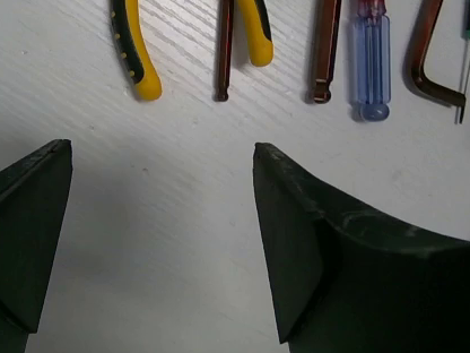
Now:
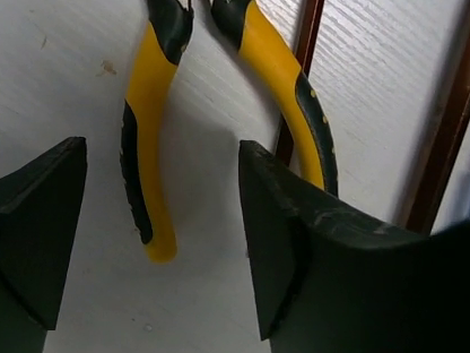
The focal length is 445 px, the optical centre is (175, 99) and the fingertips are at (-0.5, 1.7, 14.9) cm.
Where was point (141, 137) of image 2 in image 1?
[128, 1]
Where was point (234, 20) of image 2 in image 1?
out of view
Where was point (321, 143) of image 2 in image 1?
out of view
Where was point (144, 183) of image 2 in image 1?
[133, 34]
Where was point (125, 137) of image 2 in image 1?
[115, 3]
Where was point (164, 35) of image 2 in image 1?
out of view
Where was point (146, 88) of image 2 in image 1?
out of view
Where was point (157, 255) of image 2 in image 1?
[147, 92]
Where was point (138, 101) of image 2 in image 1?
out of view
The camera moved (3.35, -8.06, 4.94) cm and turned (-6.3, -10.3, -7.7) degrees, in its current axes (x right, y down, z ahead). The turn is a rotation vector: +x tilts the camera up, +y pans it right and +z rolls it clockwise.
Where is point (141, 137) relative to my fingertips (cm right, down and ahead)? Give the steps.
In image 1: (128, 1)
Lens distortion: small
With the camera's turn undone = (128, 1) rotated by (6.3, 10.3, 7.7) degrees = (225, -52)
Parallax in y = -52 - 137 = -189 px
Pixels from centre = -52 - 99 = -151 px
Depth = (focal length · move down - pixels from centre · move ahead) / parallax = (445 · (-8.06) - (-151) · 4.94) / (-189) = (-3586.7 - (-745.94)) / (-189) = -2840.76 / (-189) = 15.0 cm
Right of the camera = (x - centre x) · depth / focal length = (141 - 175) · 15.0 / 445 = -1.1 cm
Down from the camera = (y - centre y) · depth / focal length = (137 - 99) · 15.0 / 445 = 1.3 cm
From the fingertips = (right, down, depth) - fingertips = (-1.1, 1.3, 15.0) - (-0.5, 1.7, 14.9) = (-0.6, -0.4, 0.1) cm
Would the fingertips close on that exact spot? yes
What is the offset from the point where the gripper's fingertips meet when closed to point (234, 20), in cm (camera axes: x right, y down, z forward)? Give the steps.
In image 1: out of view, so can't triangulate
Estimated depth ≈ 13.9 cm
Right of the camera = (x - centre x) · depth / focal length = (234 - 175) · 13.9 / 445 = 1.8 cm
Down from the camera = (y - centre y) · depth / focal length = (20 - 99) · 13.9 / 445 = -2.5 cm
From the fingertips = (right, down, depth) - fingertips = (1.8, -2.5, 13.9) - (-0.5, 1.7, 14.9) = (2.3, -4.2, -1.0) cm
Would the fingertips close on that exact spot? no
